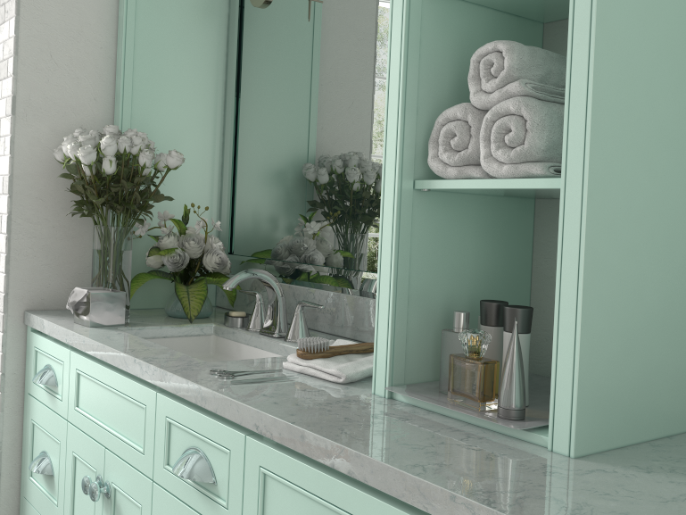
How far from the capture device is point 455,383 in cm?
1339

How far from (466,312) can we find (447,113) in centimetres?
40

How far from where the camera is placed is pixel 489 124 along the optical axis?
148 cm

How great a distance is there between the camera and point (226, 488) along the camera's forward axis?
1611 millimetres

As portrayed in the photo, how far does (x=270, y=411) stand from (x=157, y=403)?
48 cm

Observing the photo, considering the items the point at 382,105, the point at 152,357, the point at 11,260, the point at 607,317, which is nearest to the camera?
the point at 607,317

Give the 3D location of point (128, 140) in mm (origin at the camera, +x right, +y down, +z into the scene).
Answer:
(-688, -375, 2501)

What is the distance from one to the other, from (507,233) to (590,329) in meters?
0.57

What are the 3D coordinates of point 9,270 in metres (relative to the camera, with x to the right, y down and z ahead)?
(-1.13, 0.05, 2.64)

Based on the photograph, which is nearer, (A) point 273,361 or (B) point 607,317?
(B) point 607,317

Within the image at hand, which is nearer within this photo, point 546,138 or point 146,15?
point 546,138

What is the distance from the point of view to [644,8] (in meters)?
1.34

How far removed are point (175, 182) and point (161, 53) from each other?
475 mm

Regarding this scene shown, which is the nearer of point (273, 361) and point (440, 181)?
point (440, 181)

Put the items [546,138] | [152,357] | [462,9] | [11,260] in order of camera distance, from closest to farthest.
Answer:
[546,138], [462,9], [152,357], [11,260]

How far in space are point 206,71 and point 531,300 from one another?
166cm

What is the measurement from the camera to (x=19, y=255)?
265 cm

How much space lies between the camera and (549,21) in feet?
6.09

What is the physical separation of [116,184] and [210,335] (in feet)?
2.09

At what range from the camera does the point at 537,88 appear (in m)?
1.49

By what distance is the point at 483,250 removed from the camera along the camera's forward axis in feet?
5.89

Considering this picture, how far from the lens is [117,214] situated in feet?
8.80

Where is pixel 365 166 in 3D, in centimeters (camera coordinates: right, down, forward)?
(7, -28, 238)
